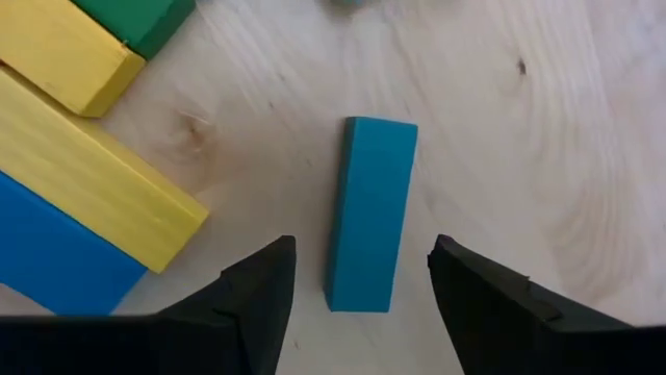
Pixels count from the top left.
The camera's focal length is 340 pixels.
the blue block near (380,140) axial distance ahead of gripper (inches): 0.8
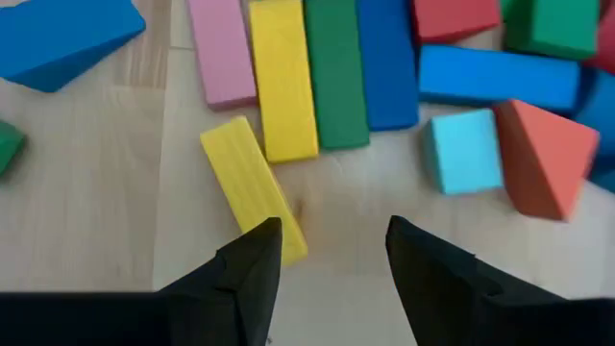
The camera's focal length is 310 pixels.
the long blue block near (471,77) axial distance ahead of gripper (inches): 2.3
